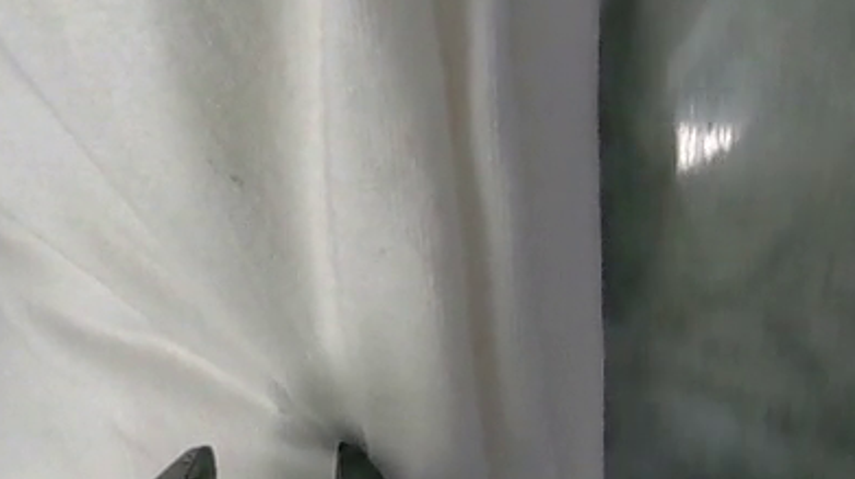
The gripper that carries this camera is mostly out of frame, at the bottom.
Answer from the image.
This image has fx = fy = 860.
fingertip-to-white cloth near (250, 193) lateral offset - 0.003 meters to the left
